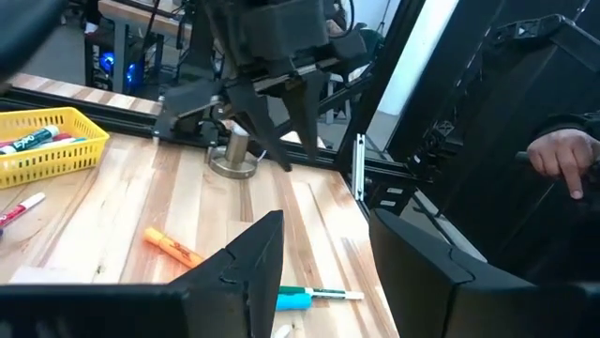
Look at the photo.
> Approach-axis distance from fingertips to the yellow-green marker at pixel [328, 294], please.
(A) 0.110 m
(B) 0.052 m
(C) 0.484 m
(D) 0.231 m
(D) 0.231 m
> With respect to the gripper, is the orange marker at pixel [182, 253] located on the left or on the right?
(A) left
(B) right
(A) left
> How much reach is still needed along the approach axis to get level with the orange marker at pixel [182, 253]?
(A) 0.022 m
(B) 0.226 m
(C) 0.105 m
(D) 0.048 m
(B) 0.226 m
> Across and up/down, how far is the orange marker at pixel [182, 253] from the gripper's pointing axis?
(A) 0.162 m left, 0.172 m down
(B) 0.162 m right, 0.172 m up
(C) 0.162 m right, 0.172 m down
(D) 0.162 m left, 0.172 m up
(A) 0.162 m left, 0.172 m down
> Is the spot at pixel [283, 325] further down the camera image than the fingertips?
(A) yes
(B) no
(A) yes
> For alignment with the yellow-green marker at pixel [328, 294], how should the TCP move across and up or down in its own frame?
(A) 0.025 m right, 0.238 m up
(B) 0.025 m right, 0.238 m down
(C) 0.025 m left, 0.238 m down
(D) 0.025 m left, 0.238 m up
(B) 0.025 m right, 0.238 m down
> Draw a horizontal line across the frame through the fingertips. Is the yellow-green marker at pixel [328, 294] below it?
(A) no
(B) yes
(B) yes
